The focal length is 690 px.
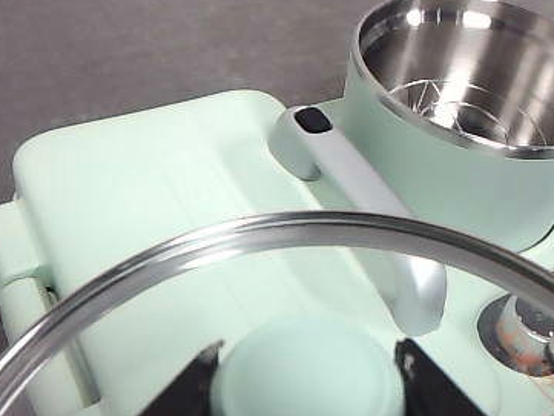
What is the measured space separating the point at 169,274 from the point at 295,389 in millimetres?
76

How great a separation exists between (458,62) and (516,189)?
129 millimetres

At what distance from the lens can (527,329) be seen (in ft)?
1.163

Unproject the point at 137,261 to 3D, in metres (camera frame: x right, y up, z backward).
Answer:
(-0.033, -0.013, -0.168)

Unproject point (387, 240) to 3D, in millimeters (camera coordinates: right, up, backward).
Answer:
(29, -8, -180)

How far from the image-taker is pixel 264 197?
38.5 centimetres

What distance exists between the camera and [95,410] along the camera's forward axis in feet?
0.977

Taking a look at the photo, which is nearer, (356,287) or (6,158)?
(356,287)

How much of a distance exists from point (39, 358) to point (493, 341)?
27.0 cm

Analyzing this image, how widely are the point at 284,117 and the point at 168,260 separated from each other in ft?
0.749

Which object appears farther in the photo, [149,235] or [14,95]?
[14,95]

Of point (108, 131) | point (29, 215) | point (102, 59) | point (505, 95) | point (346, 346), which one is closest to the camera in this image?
point (346, 346)

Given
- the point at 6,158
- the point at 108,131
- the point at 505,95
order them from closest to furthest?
the point at 108,131, the point at 505,95, the point at 6,158

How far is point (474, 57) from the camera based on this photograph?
1.505ft

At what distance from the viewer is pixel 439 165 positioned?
0.364m

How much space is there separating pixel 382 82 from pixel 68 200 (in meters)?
0.206

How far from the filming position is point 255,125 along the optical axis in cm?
43.1

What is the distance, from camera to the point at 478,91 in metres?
0.459

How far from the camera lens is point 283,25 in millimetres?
668

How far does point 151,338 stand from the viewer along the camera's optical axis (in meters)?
0.316

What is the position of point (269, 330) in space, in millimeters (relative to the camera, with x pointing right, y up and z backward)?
(-1, -20, -112)

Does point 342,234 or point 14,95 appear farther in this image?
point 14,95

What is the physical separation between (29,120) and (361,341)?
1.583 ft
